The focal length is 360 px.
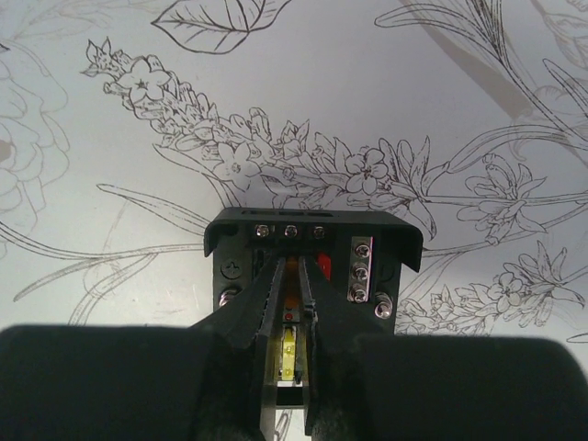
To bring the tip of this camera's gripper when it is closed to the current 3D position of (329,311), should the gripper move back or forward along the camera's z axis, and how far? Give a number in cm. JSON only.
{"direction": "back", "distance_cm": 6.1}

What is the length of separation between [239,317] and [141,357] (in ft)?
0.17

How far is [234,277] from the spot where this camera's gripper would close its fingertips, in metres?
0.02

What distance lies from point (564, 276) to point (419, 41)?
0.14m

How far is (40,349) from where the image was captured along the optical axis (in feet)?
0.11

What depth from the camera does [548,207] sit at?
18.3cm

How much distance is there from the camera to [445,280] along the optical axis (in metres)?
0.19

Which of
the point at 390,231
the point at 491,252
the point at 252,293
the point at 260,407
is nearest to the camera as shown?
the point at 260,407

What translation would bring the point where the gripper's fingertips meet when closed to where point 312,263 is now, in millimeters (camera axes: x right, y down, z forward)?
(12, -3, -14)

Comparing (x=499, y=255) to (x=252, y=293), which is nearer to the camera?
(x=252, y=293)

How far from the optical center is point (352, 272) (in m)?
0.15

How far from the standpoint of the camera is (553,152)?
17.7 cm

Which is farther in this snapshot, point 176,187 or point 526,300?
point 526,300

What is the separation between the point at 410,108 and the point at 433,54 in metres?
0.03

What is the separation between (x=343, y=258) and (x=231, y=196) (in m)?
0.06

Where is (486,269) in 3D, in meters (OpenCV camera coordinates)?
(0.099, 0.025, 0.188)

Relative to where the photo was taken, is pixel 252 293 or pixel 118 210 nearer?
pixel 252 293

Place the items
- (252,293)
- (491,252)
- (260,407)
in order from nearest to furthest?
(260,407), (252,293), (491,252)

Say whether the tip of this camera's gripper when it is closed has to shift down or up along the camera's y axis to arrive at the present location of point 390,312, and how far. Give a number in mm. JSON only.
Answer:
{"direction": "down", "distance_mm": 22}

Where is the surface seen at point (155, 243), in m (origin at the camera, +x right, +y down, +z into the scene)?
(-0.068, 0.010, 0.174)

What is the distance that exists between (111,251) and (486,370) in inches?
6.94

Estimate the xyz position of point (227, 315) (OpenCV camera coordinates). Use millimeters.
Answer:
(-16, 22, 85)

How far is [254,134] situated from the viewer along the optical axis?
0.545 ft

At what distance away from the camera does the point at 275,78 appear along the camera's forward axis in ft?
0.53

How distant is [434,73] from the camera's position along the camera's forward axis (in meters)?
0.17

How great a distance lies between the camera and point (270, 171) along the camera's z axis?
0.17 meters

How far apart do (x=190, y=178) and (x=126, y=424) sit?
148mm
